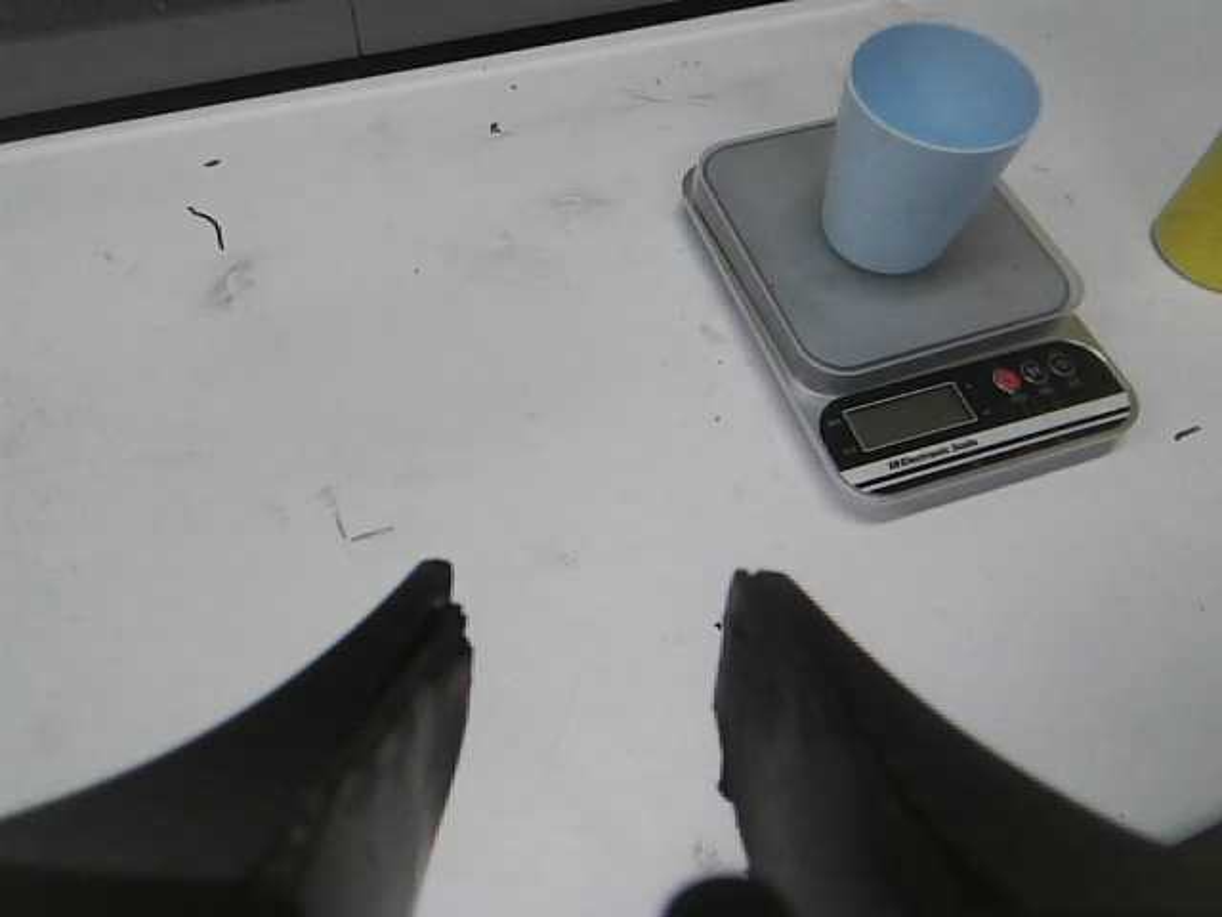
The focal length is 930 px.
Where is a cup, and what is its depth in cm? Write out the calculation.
Location: (940, 106)
Edge pixels: (842, 97), (986, 195)
Apparent size = √((986 − 842)² + (195 − 97)²) = 174 px
True size ≈ 6.9 cm
Depth = focal length × true size ÷ apparent size = 930 × 6.9 ÷ 174 = 36.9 cm
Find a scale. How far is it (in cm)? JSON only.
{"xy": [948, 381], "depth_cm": 40.9}
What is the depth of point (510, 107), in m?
0.520
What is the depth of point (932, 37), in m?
0.381
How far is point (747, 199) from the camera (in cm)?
43.8
